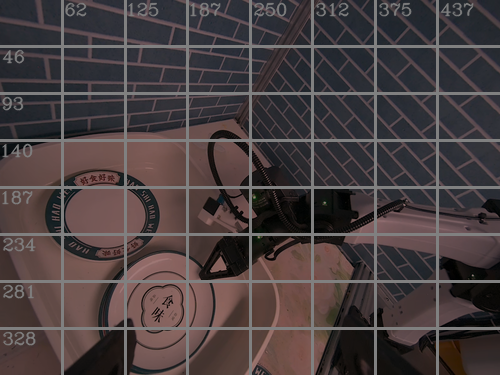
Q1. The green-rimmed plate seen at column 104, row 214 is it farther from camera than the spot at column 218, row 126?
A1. No.

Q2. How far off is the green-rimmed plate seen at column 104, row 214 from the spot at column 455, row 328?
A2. ~106.3 cm.

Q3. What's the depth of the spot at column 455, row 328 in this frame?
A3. ~69.1 cm.

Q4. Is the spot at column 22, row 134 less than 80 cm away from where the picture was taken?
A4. Yes.

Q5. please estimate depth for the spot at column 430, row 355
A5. ~73.2 cm.

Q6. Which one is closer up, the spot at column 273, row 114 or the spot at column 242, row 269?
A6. The spot at column 242, row 269.

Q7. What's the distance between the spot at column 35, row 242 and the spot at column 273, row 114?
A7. ~78.2 cm.

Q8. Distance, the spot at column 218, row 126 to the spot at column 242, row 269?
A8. ~55.8 cm.

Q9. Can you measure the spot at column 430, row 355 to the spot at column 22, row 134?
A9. ~128.9 cm.

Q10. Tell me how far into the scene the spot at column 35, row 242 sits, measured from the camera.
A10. ~30.7 cm.

